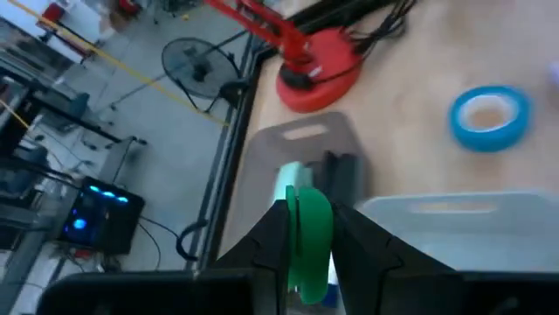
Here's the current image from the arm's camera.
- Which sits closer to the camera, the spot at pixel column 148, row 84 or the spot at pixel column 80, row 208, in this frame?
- It looks like the spot at pixel column 80, row 208 is nearer.
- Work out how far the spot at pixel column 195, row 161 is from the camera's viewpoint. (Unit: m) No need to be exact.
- I'd say 2.19 m.
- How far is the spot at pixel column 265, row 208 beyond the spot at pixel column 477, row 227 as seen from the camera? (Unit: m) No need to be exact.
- Depth difference is 0.12 m.
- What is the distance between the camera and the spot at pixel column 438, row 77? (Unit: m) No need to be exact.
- Looks like 0.33 m.
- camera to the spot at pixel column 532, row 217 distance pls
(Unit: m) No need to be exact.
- Looks like 0.20 m.
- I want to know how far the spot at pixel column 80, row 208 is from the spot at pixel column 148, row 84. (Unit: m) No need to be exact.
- Around 2.17 m.
